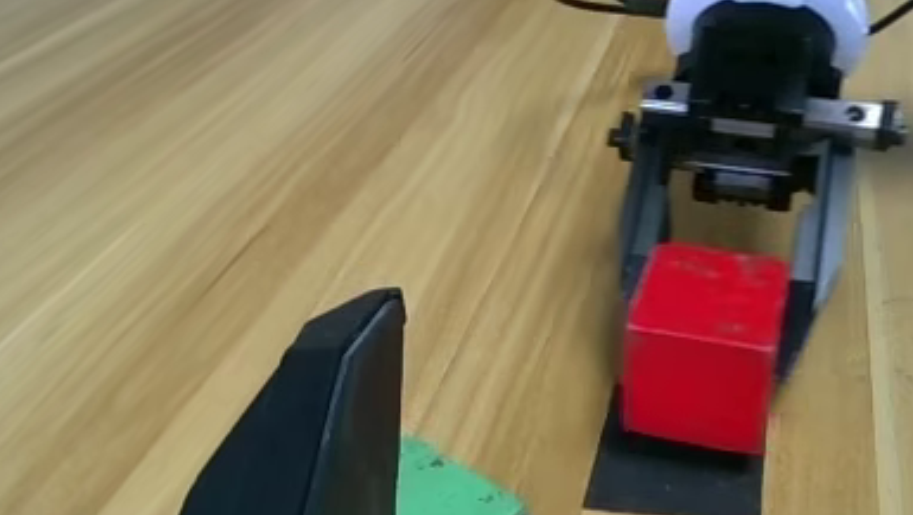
(1) If you ran np.flipud on the photo, which side would the red block at [707, 307] appear on, right or left? Format: JSON
Solution: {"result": "right"}
(2) Would panning the wrist camera slightly left bring the red block at [707, 307] nearer the image centre? Format: JSON
Solution: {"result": "no"}
